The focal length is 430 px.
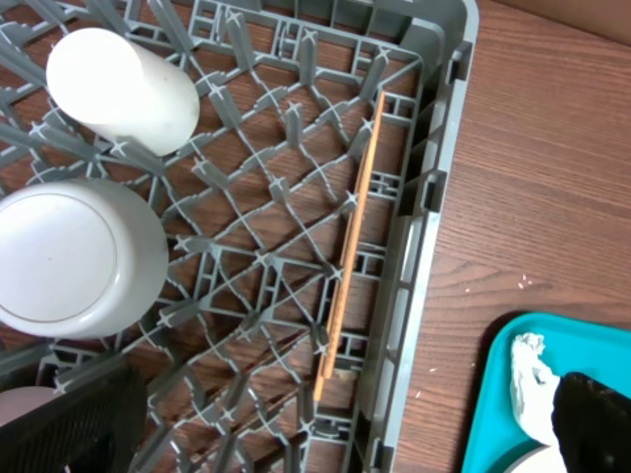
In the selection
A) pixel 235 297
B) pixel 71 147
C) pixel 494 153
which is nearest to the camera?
pixel 71 147

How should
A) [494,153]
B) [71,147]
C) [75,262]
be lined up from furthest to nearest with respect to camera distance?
1. [494,153]
2. [71,147]
3. [75,262]

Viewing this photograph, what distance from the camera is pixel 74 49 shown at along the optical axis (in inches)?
10.45

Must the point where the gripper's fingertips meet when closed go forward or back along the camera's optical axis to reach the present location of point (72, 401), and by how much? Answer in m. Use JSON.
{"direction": "back", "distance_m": 0.018}

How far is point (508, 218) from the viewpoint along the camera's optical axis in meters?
0.394

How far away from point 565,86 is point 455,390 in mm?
316

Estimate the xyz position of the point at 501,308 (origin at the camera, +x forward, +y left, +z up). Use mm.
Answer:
(389, -176, -68)

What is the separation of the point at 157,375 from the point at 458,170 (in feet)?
1.053

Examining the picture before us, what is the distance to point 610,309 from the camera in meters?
0.393

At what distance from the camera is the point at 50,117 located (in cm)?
34.7

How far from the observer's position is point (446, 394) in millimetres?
383

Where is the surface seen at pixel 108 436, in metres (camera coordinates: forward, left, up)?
(0.085, 0.040, -0.039)

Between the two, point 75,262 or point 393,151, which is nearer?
point 75,262

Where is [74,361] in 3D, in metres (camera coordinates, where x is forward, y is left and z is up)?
(0.362, 0.195, -0.102)

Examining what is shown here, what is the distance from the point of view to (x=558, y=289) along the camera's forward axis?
0.392 meters

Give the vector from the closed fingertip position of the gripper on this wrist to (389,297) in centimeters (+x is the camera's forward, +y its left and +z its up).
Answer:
(23.5, -5.1, -1.4)

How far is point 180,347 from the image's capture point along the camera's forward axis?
36.9 cm

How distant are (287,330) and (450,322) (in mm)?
149

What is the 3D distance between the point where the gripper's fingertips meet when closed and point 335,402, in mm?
301

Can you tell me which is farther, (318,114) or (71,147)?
(318,114)

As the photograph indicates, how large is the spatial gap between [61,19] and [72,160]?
11.4cm

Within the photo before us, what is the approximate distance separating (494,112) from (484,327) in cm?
20.6

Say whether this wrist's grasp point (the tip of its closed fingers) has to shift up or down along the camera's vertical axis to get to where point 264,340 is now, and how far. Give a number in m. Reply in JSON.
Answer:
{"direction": "down", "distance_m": 0.056}

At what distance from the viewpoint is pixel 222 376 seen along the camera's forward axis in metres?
0.374

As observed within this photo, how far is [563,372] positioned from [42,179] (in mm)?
478

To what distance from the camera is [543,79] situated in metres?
0.401

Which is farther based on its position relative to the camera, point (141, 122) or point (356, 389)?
point (356, 389)
